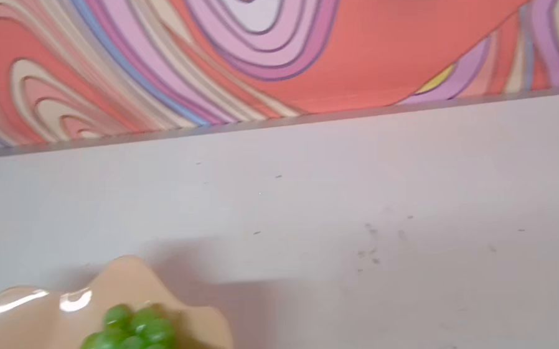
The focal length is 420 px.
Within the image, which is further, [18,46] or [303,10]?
[18,46]

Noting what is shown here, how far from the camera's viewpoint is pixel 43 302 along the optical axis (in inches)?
13.19

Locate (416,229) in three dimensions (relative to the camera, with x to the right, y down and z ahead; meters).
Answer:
(0.124, 0.046, 0.376)

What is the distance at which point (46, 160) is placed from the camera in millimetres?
546

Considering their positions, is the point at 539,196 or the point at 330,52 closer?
the point at 539,196

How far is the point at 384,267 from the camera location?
35.8cm

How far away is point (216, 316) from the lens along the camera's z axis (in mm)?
282

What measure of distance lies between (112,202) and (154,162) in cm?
6.4

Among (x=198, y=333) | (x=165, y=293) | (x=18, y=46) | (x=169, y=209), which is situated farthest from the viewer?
(x=18, y=46)

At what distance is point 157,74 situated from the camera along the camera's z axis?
0.524m

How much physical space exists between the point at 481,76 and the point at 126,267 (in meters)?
0.430

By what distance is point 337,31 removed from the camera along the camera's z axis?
0.468 meters

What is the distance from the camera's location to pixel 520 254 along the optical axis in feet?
1.121

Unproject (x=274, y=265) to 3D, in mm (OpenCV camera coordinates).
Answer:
(-4, 76, 381)

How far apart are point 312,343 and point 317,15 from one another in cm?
31.7

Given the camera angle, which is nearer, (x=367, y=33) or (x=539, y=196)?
(x=539, y=196)

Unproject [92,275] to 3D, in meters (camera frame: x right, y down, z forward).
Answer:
(-0.177, 0.089, 0.412)

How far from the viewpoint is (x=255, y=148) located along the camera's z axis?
1.603ft

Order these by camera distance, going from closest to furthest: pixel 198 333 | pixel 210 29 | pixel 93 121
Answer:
pixel 198 333, pixel 210 29, pixel 93 121

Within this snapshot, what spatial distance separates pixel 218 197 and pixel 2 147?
373 mm

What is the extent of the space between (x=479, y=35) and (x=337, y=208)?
0.250 meters

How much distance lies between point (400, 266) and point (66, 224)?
0.348m

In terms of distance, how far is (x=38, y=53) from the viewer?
0.517 m
